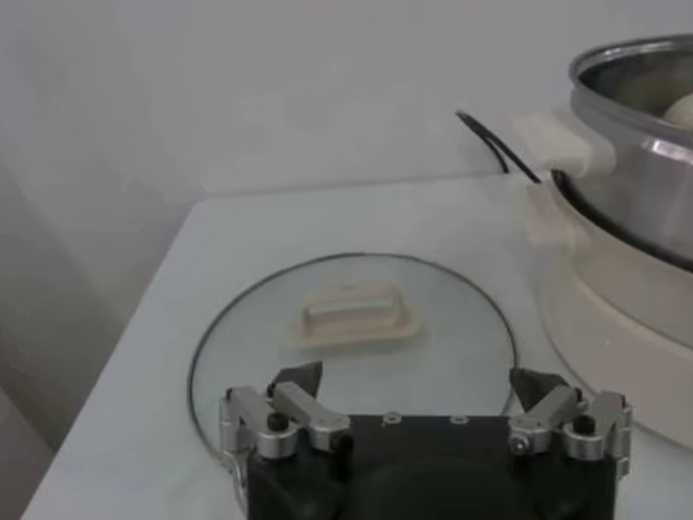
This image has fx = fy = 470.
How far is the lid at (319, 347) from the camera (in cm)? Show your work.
True size ≈ 27.7 cm
Edges: (193, 365), (506, 322)
Size in the image = sqrt((506 - 193)^2 + (365 - 322)^2) = 316 px
Depth = focal length * true size / size in the image = 470 * 27.7 / 316 = 41.2 cm
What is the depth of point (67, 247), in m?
0.66
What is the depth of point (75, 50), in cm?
52.3
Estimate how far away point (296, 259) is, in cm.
51.2
